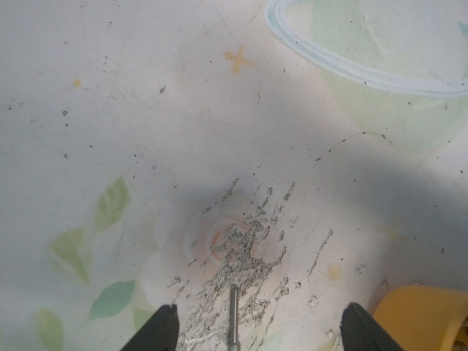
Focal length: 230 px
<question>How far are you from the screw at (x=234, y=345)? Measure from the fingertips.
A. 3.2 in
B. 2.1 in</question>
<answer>A. 3.2 in</answer>
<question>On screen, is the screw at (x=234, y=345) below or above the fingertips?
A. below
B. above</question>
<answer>A. below</answer>
